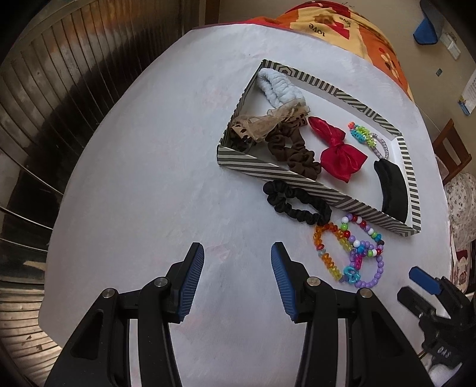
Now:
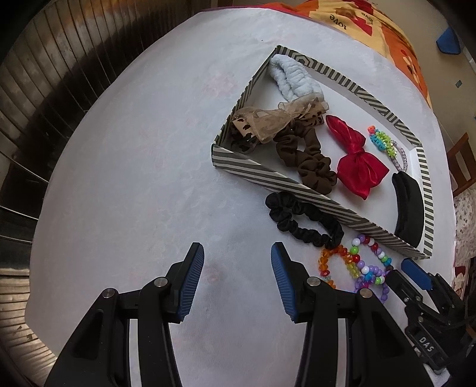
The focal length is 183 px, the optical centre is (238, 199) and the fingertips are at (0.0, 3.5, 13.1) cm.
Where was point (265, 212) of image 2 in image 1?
[263, 198]
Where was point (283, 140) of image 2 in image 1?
[273, 139]
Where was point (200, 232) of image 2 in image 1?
[212, 218]
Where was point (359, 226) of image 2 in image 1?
[345, 205]
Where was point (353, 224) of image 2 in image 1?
[339, 203]
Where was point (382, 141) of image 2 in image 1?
[362, 134]
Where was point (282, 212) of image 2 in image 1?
[277, 197]
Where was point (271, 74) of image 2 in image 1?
[259, 86]
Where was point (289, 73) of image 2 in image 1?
[275, 84]
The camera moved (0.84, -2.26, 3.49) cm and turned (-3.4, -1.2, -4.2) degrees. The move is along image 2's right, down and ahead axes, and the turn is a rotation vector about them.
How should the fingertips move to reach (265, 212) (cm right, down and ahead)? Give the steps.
Same point in image 1: (263, 198)
Lens distortion: small
Without the rotation = (263, 198) rotated by (3.4, 1.2, 4.2) degrees = (267, 189)
Disparity in y = 189 - 212 = -23 px
Pixels from centre = 189 - 199 = -10 px
Depth = (focal length · move down - pixels from centre · move ahead) / disparity = (183 · (-2.26) - (-10) · 3.49) / (-23) = (-413.58 - (-34.9)) / (-23) = -378.68 / (-23) = 16.5 cm
Right of the camera = (x - centre x) · depth / focal length = (265 - 238) · 16.5 / 183 = 2.4 cm
Down from the camera = (y - centre y) · depth / focal length = (212 - 199) · 16.5 / 183 = 1.2 cm
From the fingertips = (right, down, depth) - fingertips = (2.4, 1.2, 16.5) - (0.0, 3.5, 13.1) = (2.4, -2.3, 3.4) cm
Would closing now pinch that exact spot? no
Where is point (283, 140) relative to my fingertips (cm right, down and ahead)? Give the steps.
Same point in image 1: (273, 139)
Lens distortion: small
Without the rotation = (273, 139) rotated by (3.4, 1.2, 4.2) degrees = (283, 129)
Disparity in y = 129 - 140 = -11 px
Pixels from centre = 129 - 199 = -70 px
Depth = (focal length · move down - pixels from centre · move ahead) / disparity = (183 · (-2.26) - (-70) · 3.49) / (-11) = (-413.58 - (-244.3)) / (-11) = -169.28 / (-11) = 15.4 cm
Right of the camera ≈ 4.1 cm
Down from the camera ≈ -5.4 cm
From the fingertips = (right, down, depth) - fingertips = (4.1, -5.4, 15.4) - (0.0, 3.5, 13.1) = (4.1, -8.9, 2.3) cm
Would closing now pinch that exact spot? no
